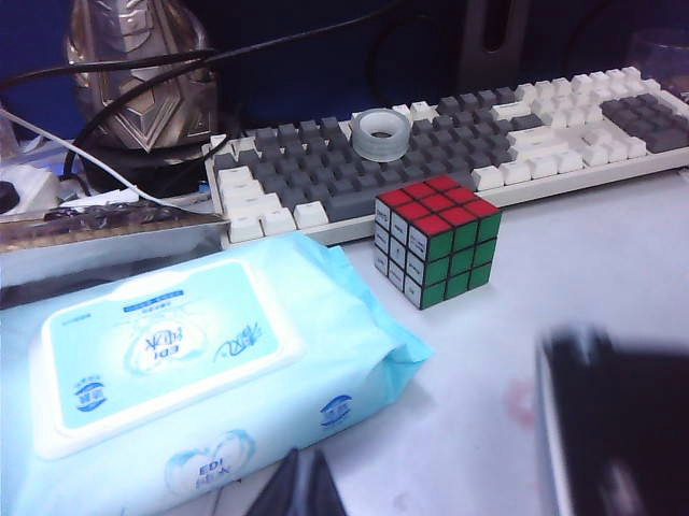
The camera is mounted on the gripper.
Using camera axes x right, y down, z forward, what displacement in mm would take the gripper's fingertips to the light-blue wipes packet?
(-62, 7, 112)
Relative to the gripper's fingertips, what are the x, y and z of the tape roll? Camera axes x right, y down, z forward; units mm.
(32, -144, 318)
